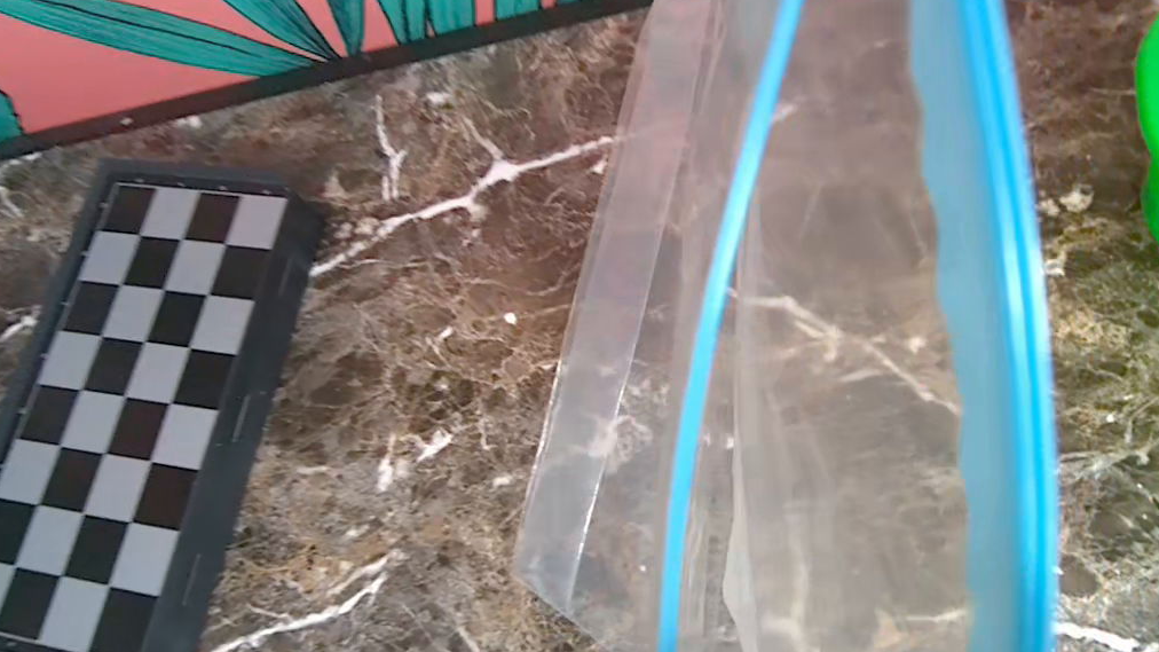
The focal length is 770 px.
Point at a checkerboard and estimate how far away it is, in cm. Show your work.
Location: (99, 516)
Endpoints: (15, 388), (251, 463)
Size in pixels = sqrt((251 - 15)^2 + (463 - 388)^2) = 248 px
Real size ≈ 13.0 cm
Depth = focal length * real size / size in pixels = 770 * 13.0 / 248 = 40.4 cm
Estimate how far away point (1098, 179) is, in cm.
39.1
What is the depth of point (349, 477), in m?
0.40
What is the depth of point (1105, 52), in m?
0.41
